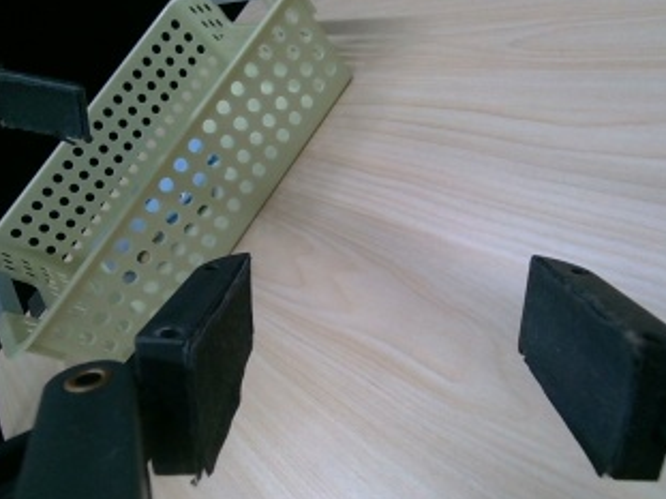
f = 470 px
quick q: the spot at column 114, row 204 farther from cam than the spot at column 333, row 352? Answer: yes
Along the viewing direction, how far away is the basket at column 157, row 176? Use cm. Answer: 27.9
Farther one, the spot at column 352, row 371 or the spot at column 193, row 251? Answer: spot at column 193, row 251
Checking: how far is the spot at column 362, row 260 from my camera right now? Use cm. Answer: 26.0
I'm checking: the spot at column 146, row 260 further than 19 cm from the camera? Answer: yes
